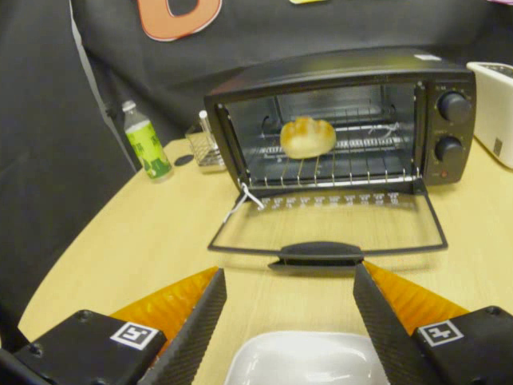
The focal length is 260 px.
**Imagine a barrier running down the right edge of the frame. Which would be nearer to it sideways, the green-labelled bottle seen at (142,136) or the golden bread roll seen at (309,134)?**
the golden bread roll

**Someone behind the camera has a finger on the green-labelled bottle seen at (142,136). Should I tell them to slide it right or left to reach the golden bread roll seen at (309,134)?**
right

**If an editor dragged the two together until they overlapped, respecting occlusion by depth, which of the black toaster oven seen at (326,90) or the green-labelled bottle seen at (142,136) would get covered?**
the green-labelled bottle

